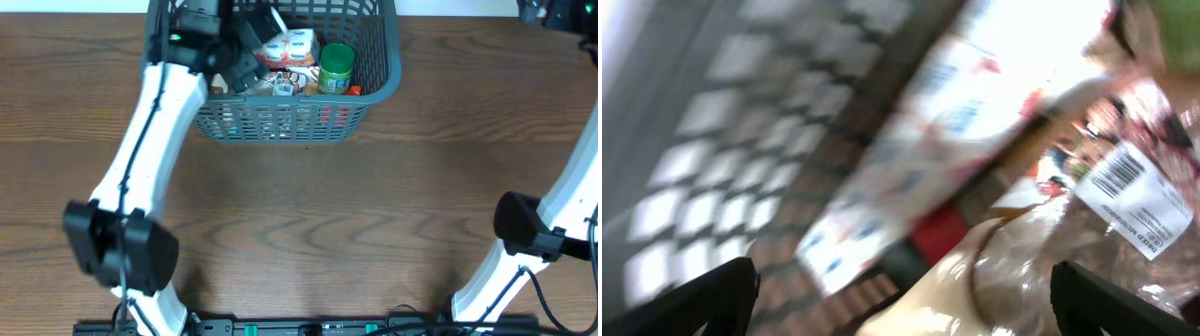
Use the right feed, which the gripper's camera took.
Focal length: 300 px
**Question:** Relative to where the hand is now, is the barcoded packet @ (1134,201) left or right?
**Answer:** Right.

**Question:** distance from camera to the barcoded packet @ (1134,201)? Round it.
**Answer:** 0.16 metres.

